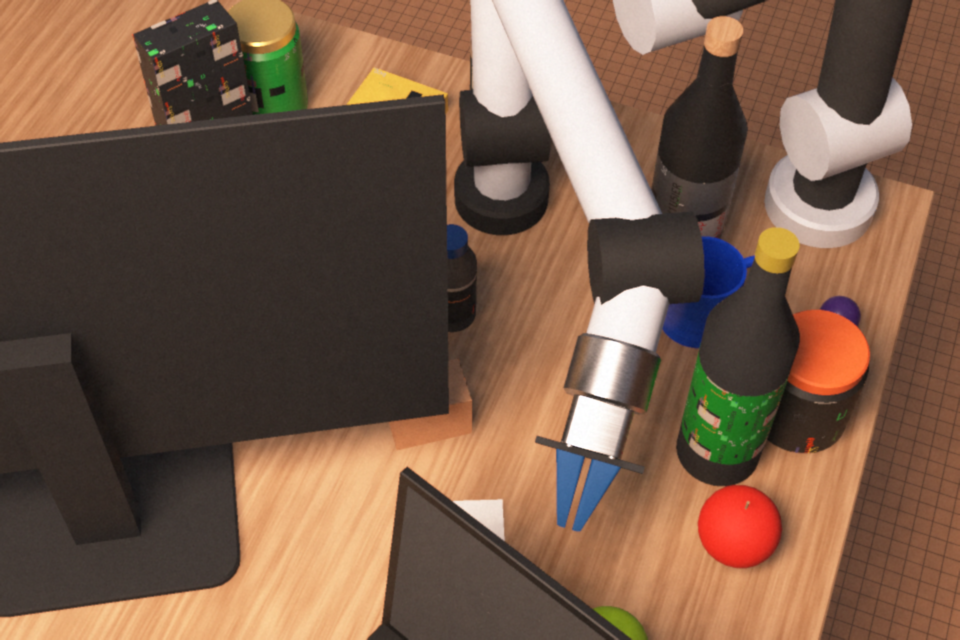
how far away is the bottle at (x=704, y=136) from the box at (x=194, y=66)
Taking depth into account, the box at (x=194, y=66) and the bottle at (x=704, y=136) are 0.48 meters apart.
nearer the camera? the spot at pixel (x=272, y=366) or the box at (x=194, y=66)
Between the spot at pixel (x=272, y=366) and the box at (x=194, y=66), the one that comes first in depth is the spot at pixel (x=272, y=366).
What is the distance between the spot at pixel (x=667, y=172) and the spot at pixel (x=913, y=131), measured point to point?
The segment joining the spot at pixel (x=667, y=172) and the spot at pixel (x=913, y=131) has a length of 1.29 meters.
farther from camera: the bottle at (x=704, y=136) than the jar at (x=271, y=55)? Answer yes or no.
no
Between the spot at pixel (x=102, y=159) and the jar at (x=271, y=55), how far is it?
A string stretched from the jar at (x=271, y=55) to the spot at pixel (x=102, y=159) would measure 0.57 meters.
I need to know: is the spot at pixel (x=476, y=522) over 0.6 meters from the camera? Answer yes or no.
yes
